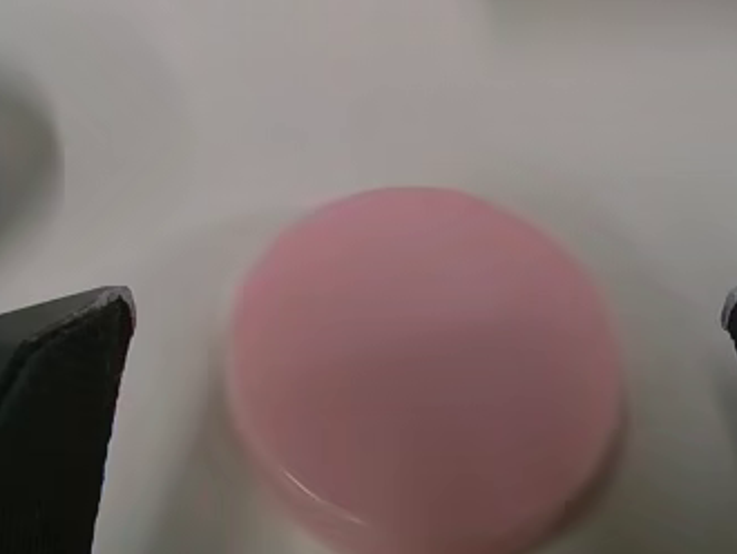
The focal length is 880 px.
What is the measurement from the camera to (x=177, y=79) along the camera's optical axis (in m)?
0.17

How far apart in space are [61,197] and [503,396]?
8.1 centimetres

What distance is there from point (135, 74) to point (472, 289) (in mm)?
84

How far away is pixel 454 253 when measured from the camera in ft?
0.41

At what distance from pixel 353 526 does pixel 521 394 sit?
27mm

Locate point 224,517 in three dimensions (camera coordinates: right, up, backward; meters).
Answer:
(-0.019, -0.032, -0.117)

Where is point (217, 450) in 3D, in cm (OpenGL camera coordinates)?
(-2.1, -2.3, -12.0)

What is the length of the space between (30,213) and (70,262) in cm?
1.2

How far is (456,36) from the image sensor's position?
0.18 meters

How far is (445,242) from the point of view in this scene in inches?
4.99

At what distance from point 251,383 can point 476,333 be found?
0.03 metres

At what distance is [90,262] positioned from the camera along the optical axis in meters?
0.14

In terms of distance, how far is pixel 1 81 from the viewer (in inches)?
6.28

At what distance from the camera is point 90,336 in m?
0.09

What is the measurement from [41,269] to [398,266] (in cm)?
5.8

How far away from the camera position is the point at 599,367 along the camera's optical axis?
117mm

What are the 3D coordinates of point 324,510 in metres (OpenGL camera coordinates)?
(-0.006, -0.029, -0.109)

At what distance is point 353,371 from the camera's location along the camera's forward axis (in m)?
0.12
